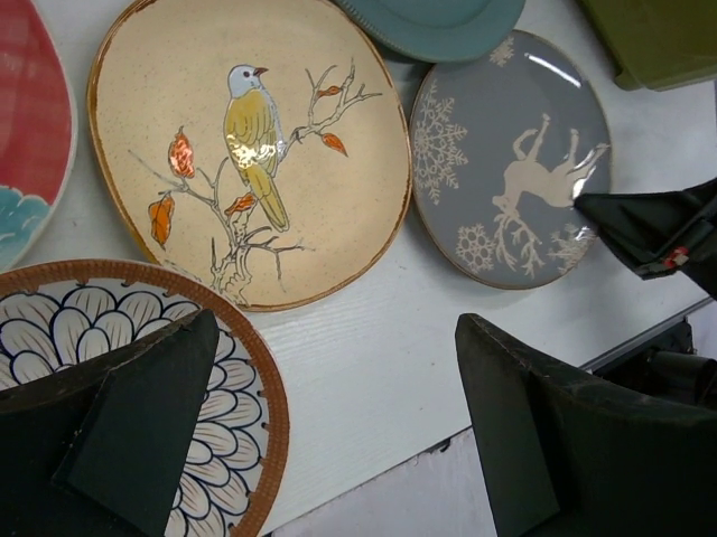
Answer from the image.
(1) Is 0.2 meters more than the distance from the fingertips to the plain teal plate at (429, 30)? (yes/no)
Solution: no
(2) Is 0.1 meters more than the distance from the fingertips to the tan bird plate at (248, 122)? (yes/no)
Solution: no
